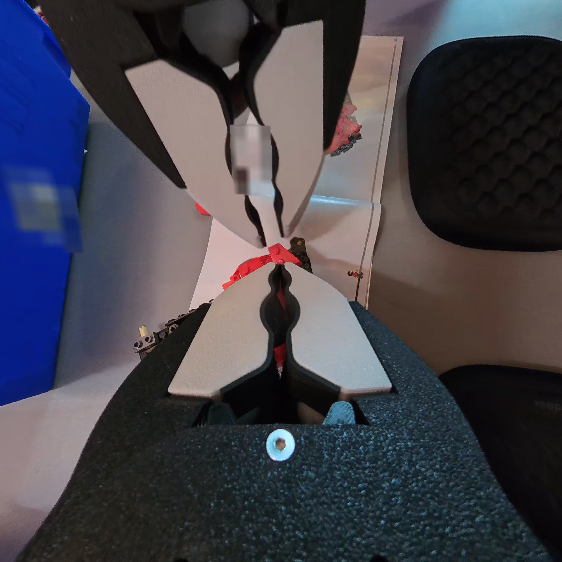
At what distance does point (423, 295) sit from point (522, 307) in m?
0.061

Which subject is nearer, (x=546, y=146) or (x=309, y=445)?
(x=309, y=445)

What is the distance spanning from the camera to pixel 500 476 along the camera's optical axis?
0.399 ft

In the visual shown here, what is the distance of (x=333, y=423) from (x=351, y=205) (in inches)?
6.38

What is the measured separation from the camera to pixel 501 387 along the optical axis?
13.3cm

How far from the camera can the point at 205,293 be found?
0.601ft

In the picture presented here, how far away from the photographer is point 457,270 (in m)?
0.168

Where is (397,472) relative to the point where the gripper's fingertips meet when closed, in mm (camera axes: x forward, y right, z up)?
(-99, 23, -46)

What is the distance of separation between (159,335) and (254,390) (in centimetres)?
12.6

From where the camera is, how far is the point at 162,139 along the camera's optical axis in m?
0.089

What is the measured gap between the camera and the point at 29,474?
0.163 meters

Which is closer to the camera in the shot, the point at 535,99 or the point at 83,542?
the point at 83,542

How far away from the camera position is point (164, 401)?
62 mm

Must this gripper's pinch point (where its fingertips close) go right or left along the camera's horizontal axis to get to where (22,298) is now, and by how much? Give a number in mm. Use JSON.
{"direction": "left", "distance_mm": 174}

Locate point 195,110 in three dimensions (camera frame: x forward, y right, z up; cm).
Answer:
(8.4, -3.1, 6.1)

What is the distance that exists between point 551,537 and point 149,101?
25.6 cm

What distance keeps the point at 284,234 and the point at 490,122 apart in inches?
6.95

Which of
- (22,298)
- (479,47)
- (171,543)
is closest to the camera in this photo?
(171,543)

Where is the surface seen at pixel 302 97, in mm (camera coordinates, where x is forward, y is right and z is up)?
(89, 8, 69)

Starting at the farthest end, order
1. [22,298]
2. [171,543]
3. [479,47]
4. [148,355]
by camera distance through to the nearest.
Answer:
[479,47], [22,298], [148,355], [171,543]

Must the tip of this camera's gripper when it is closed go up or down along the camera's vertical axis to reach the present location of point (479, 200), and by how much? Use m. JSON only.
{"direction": "up", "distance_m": 0.046}

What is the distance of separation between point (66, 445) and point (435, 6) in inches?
19.39

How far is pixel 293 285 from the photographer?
10.5 cm

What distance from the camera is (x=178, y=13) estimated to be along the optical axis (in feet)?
0.224

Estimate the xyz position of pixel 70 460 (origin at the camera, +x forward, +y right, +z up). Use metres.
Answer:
(0.163, -0.145, -0.124)

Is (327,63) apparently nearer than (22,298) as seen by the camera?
Yes

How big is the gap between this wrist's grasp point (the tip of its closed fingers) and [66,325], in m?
0.182
